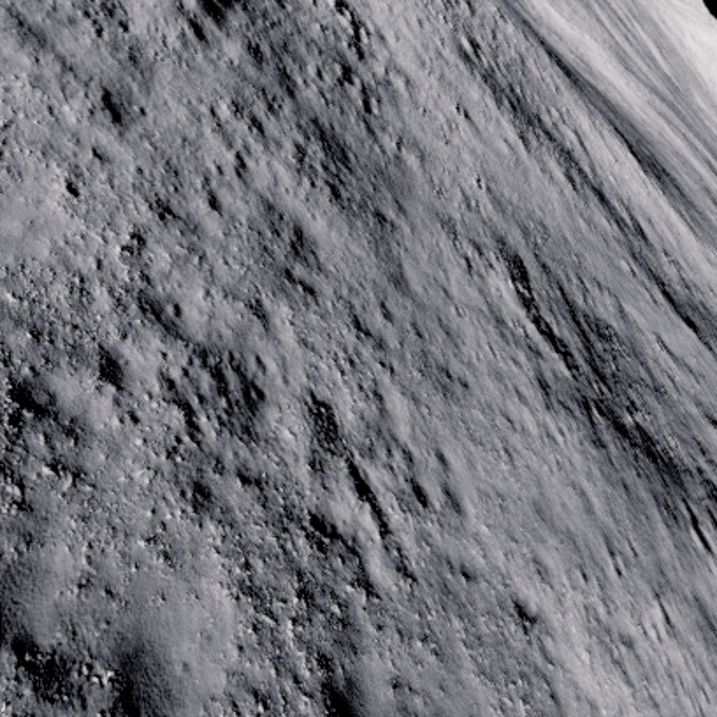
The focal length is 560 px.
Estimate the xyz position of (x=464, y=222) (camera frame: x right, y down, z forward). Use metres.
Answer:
(3.34, -4.27, 16.80)

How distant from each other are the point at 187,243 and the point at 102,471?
4129 mm

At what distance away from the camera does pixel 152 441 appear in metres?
7.69

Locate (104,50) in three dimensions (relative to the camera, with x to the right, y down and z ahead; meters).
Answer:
(-4.85, -5.98, 10.72)

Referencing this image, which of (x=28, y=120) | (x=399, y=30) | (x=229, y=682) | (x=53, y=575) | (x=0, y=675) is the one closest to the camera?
(x=0, y=675)

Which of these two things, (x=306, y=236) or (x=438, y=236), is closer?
(x=306, y=236)

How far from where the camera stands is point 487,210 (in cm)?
1827

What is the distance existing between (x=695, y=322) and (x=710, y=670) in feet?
66.1

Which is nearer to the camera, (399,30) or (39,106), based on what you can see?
(39,106)

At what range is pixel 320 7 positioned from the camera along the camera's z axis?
17628mm

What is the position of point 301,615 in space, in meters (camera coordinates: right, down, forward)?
(-0.66, 3.19, 7.68)

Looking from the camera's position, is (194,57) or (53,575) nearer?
(53,575)

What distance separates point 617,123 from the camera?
4621 centimetres

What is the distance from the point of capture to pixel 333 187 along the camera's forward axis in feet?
43.8

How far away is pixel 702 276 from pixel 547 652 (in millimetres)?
33304

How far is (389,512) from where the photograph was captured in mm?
9377

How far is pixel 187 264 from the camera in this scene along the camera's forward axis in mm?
9453

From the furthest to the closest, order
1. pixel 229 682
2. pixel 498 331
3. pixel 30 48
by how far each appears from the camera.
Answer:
pixel 498 331 → pixel 30 48 → pixel 229 682

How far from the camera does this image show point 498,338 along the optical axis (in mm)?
14448

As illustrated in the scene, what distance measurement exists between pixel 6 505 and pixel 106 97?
729 centimetres

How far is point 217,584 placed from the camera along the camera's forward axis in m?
7.26

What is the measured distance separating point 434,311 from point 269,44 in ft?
28.1

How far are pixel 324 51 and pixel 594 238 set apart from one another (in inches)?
586
